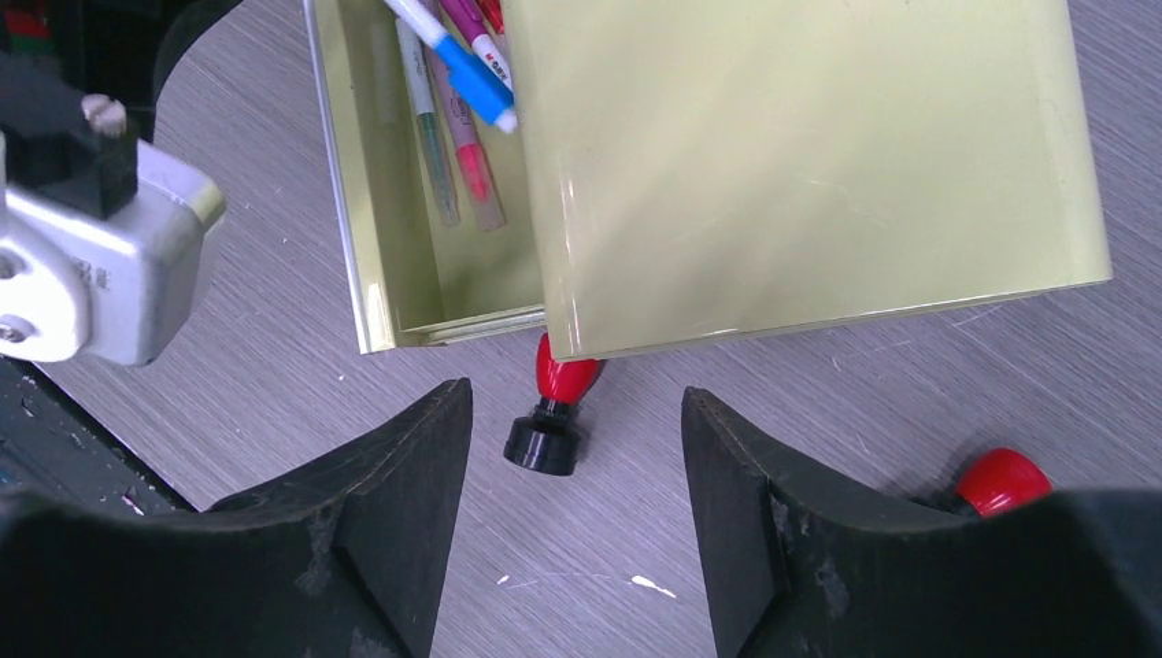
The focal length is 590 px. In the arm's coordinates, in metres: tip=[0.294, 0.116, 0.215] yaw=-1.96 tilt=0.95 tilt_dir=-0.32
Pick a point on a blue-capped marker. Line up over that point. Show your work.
Blue-capped marker: at (477, 85)
Spot straight below the gripper: (612, 380)
Gap right in the picture ≈ -0.044 m
Gap up in the picture ≈ 0.115 m
Picture right, in the arm's axes = (cos(yaw), sin(yaw)) = (cos(-1.96), sin(-1.96)) = (-0.379, -0.925)
Picture up, in the arm's axes = (-sin(yaw), cos(yaw)) = (0.925, -0.379)
Move = gap right * picture right + gap up * picture up = -0.044 * (-0.379, -0.925) + 0.115 * (0.925, -0.379) = (0.123, -0.003) m
New position = tip + move = (0.294, 0.116) + (0.123, -0.003) = (0.417, 0.113) m
Distance to move = sqrt(0.123^2 + (-0.003)^2) = 0.123 m
Lined up before moving (within 0.02 m)? 0.123 >= 0.02, so no
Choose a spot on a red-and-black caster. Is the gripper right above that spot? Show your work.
Red-and-black caster: at (1002, 483)
Spot straight below the gripper: (612, 380)
Gap right in the picture ≈ 0.204 m
Gap up in the picture ≈ -0.052 m
Picture right, in the arm's axes = (cos(yaw), sin(yaw)) = (cos(-1.96), sin(-1.96)) = (-0.379, -0.925)
Picture up, in the arm's axes = (-sin(yaw), cos(yaw)) = (0.925, -0.379)
Move = gap right * picture right + gap up * picture up = 0.204 * (-0.379, -0.925) + (-0.052) * (0.925, -0.379) = (-0.125, -0.169) m
New position = tip + move = (0.294, 0.116) + (-0.125, -0.169) = (0.169, -0.053) m
Distance to move = sqrt((-0.125)^2 + (-0.169)^2) = 0.210 m
Lined up (within 0.02 m)? 0.210 >= 0.02, so no
